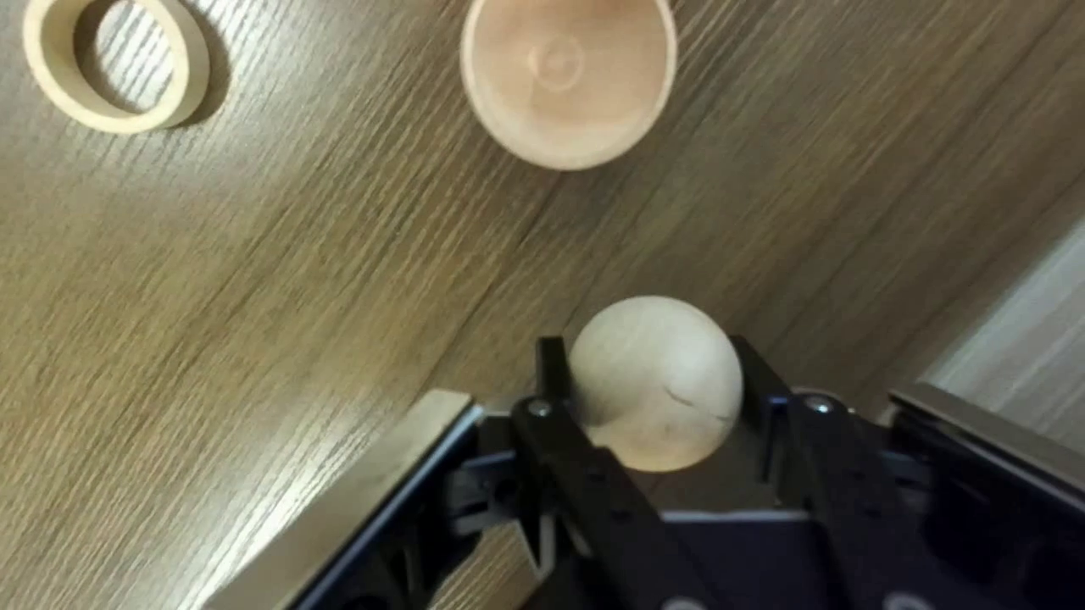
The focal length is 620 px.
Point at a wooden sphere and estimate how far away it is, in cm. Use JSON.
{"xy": [657, 389], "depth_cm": 13.9}
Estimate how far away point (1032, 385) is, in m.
0.24
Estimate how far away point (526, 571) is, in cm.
26.0
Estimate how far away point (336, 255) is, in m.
0.20
